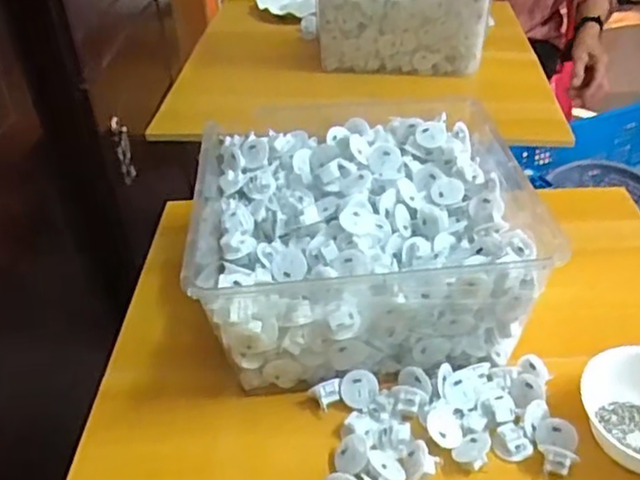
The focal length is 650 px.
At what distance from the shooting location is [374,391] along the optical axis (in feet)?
1.850

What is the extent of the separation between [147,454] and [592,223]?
597 millimetres

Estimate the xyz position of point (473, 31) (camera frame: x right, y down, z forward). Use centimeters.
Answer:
(22.4, -30.4, 93.6)

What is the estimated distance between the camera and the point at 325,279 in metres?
0.578

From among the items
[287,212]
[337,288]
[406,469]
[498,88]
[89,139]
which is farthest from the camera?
[498,88]

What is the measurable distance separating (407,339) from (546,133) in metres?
0.471

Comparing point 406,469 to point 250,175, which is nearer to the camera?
point 406,469

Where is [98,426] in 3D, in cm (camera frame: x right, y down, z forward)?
(-18.5, 15.7, 55.7)

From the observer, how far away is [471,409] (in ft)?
1.786

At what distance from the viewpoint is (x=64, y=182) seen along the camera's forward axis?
30.21 inches

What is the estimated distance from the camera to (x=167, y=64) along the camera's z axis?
0.991 m

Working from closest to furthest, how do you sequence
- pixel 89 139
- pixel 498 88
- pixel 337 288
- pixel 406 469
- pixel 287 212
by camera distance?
1. pixel 406 469
2. pixel 337 288
3. pixel 287 212
4. pixel 89 139
5. pixel 498 88

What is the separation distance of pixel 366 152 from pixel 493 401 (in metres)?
0.269

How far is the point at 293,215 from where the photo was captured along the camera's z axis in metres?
0.623

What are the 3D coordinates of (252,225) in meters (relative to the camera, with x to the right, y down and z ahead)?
(-0.065, -0.014, 0.631)

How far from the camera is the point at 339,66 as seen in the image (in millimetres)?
1010

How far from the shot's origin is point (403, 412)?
21.71 inches

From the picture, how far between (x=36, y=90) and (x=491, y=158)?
0.486 metres

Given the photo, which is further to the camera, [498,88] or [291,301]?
[498,88]

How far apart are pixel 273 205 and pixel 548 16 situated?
38.69 inches

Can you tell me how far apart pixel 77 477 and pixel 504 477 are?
1.107ft

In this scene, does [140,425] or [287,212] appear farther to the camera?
[287,212]

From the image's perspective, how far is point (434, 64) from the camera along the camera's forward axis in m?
0.988
